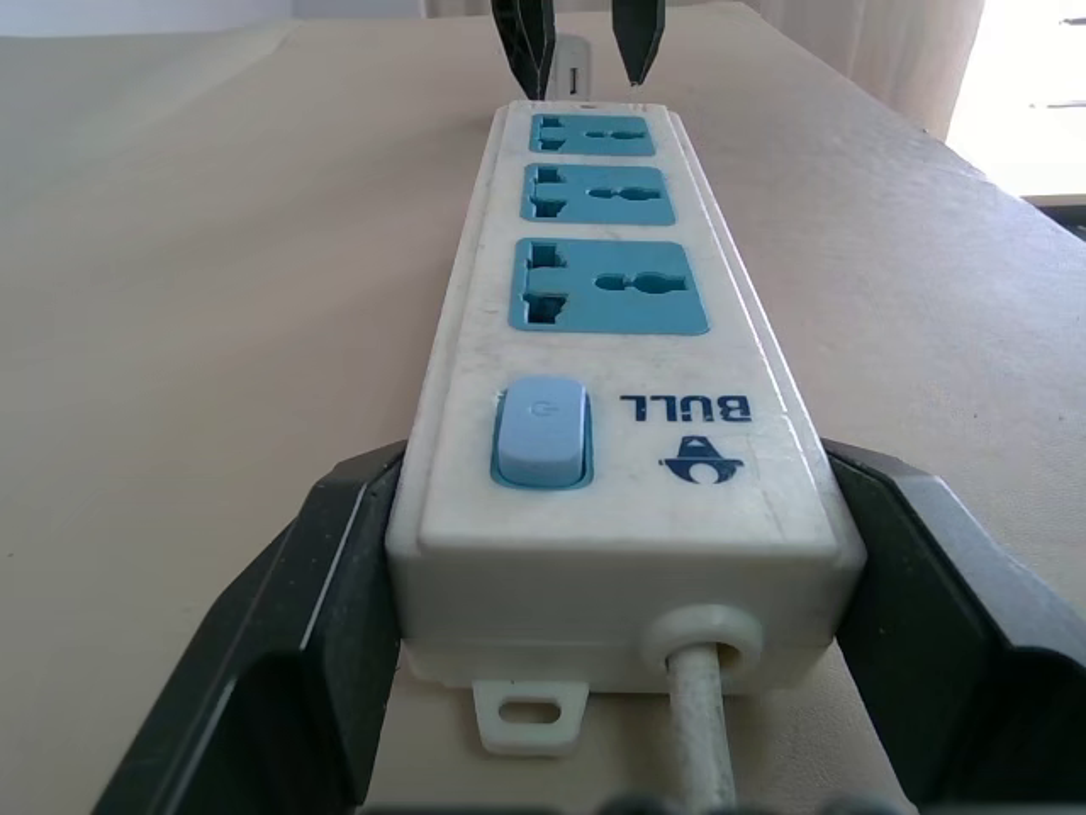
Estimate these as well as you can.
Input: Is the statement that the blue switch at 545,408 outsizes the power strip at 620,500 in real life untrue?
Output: yes
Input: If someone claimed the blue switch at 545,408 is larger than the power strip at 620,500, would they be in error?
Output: yes
